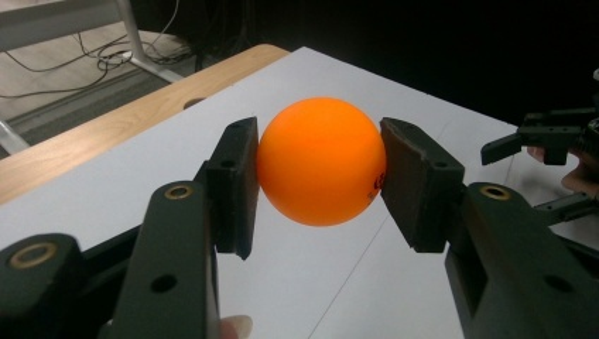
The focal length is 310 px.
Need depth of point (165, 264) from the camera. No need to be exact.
0.06 meters
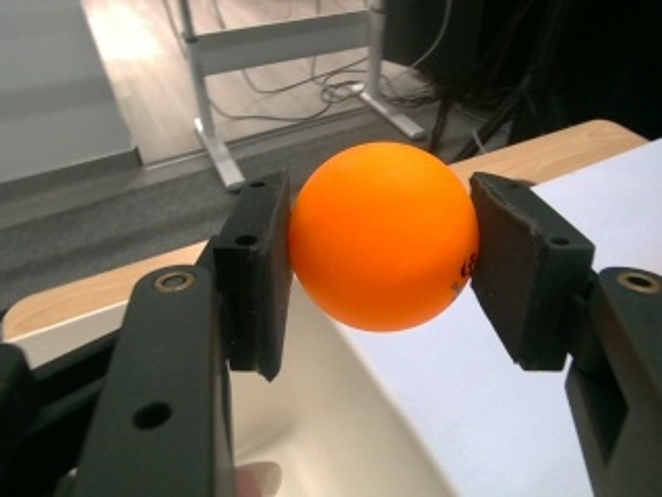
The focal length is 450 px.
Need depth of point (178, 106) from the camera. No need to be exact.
2.11 meters
